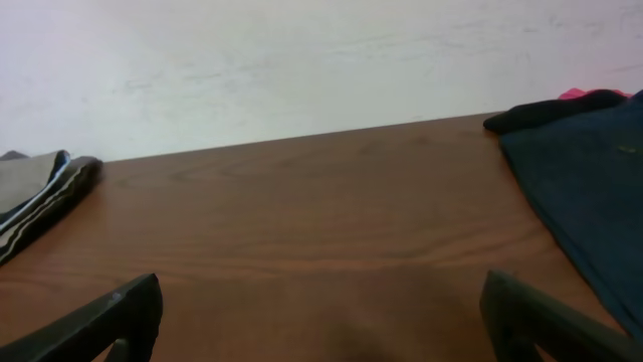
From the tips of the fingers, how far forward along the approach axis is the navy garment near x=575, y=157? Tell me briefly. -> 28.3 cm forward.
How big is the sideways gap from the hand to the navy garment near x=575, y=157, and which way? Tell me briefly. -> Should be 29.6 cm to the right.
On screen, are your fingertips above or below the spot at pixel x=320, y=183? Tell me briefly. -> In the frame, the fingertips are below the spot at pixel x=320, y=183.
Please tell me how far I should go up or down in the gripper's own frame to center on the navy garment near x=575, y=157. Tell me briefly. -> The gripper should go 6.1 cm down.
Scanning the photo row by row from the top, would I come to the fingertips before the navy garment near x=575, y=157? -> No.
